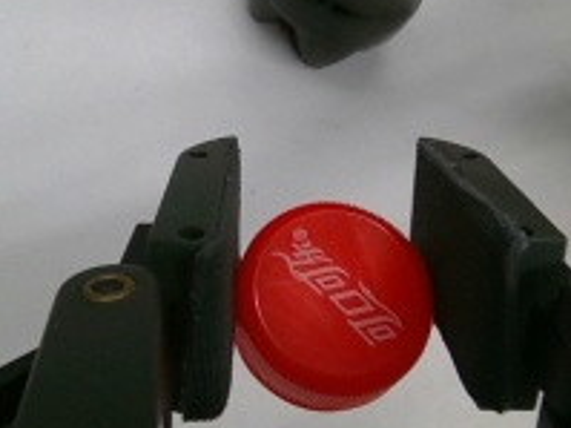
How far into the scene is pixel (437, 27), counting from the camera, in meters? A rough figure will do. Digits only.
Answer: 0.26
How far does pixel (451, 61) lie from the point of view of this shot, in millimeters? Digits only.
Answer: 252
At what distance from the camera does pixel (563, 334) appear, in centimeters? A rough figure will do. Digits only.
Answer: 7
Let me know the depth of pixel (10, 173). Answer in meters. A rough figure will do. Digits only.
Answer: 0.18
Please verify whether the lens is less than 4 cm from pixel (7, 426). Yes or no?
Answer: No
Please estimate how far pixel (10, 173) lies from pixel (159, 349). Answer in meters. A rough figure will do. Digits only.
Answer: 0.13
